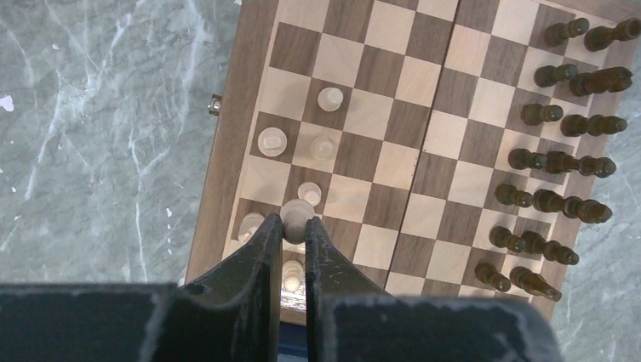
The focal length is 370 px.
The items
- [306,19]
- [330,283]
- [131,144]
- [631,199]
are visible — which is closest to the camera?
[330,283]

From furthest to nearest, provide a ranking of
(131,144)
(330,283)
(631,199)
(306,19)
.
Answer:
(631,199) → (131,144) → (306,19) → (330,283)

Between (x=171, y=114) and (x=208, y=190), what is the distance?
0.066 metres

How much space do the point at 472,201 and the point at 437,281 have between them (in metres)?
0.066

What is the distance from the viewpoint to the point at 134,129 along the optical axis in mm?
265

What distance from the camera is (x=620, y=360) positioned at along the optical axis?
0.341 metres

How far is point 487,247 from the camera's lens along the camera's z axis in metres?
0.283

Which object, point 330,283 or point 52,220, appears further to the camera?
point 52,220

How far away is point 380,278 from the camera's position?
0.904ft

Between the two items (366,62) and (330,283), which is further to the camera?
(366,62)

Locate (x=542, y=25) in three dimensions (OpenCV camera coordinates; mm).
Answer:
(161, -113, 266)

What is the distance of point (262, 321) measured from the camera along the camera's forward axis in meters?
0.067

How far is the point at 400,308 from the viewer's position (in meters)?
0.034

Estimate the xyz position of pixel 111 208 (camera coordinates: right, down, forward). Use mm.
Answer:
(-157, 21, 270)

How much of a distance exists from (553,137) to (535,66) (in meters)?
0.055

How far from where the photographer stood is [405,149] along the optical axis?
0.265m

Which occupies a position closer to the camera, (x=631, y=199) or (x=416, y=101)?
(x=416, y=101)

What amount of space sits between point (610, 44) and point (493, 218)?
15.6 cm

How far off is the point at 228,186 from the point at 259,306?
7.67 inches

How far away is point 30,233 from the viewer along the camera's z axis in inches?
10.45

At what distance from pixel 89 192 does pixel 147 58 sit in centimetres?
10.8

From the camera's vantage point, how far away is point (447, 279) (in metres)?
0.282

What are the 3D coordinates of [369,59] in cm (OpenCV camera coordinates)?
(3.3, -8.4, 25.4)
